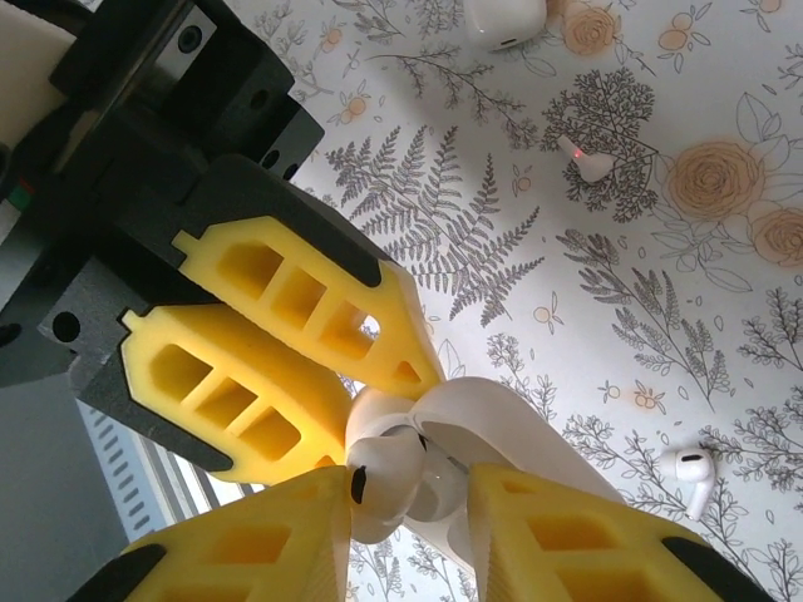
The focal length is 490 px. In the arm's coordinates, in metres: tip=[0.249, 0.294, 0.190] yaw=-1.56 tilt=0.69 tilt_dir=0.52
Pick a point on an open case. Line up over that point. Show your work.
Open case: pixel (527, 439)
Where the gripper would land: (411, 487)
Error right in the picture ≈ 0.022 m
Error up in the picture ≈ 0.010 m
Picture right, in the arm's axes = (cos(yaw), sin(yaw)) = (cos(-1.56), sin(-1.56)) = (0.011, -1.000)
Picture up, in the arm's axes = (-sin(yaw), cos(yaw)) = (1.000, 0.011)
Move = error right × picture right + error up × picture up = 0.022 × (0.011, -1.000) + 0.010 × (1.000, 0.011) = (0.010, -0.022) m
Target = tip + move = (0.249, 0.294) + (0.010, -0.022) = (0.259, 0.272) m
Length of the move = √(0.010² + (-0.022)²) = 0.024 m
Lined up already (within 0.02 m)? 0.024 ≥ 0.02, so no
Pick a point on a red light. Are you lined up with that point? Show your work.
Red light: pixel (577, 154)
Where the gripper would land: (411, 487)
Error right in the picture ≈ 0.031 m
Error up in the picture ≈ 0.132 m
Picture right, in the arm's axes = (cos(yaw), sin(yaw)) = (cos(-1.56), sin(-1.56)) = (0.011, -1.000)
Picture up, in the arm's axes = (-sin(yaw), cos(yaw)) = (1.000, 0.011)
Move = error right × picture right + error up × picture up = 0.031 × (0.011, -1.000) + 0.132 × (1.000, 0.011) = (0.132, -0.030) m
Target = tip + move = (0.249, 0.294) + (0.132, -0.030) = (0.381, 0.264) m
Length of the move = √(0.132² + (-0.030)²) = 0.135 m
Lined up (within 0.02 m)? 0.135 ≥ 0.02, so no
